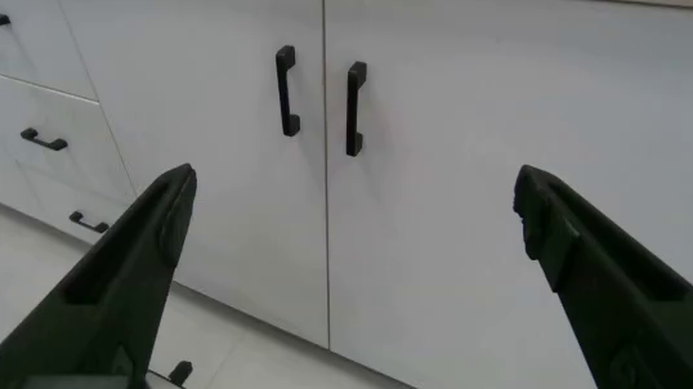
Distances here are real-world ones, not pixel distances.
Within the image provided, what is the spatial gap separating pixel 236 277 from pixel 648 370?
77.0cm

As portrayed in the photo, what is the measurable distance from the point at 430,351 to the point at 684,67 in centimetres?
49.9

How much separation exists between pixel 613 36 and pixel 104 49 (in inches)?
22.88

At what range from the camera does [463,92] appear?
0.39 m

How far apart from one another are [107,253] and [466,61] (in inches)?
13.76

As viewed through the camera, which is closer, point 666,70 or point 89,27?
point 666,70

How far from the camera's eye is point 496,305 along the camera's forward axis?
54.3 cm

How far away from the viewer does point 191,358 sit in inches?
34.77

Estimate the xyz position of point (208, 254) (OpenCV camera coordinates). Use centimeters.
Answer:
(-25.9, 11.2, 77.6)

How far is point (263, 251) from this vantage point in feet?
2.27

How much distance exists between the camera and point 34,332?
7.3cm

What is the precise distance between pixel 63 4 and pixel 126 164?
0.26 metres

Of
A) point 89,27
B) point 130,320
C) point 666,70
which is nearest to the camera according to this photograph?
point 130,320

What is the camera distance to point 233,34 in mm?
454

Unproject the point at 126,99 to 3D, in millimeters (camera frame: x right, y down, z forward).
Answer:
(-321, -138, 597)

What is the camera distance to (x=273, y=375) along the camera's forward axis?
0.85 meters

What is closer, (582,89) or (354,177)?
(582,89)

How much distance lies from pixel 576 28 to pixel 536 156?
0.12m

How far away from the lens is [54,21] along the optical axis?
0.56 meters

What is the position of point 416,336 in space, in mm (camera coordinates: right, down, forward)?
(107, 220, 659)

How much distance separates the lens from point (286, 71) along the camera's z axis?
435mm

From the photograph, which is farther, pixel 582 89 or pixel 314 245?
pixel 314 245

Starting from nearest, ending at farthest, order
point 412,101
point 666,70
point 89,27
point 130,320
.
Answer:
point 130,320 < point 666,70 < point 412,101 < point 89,27
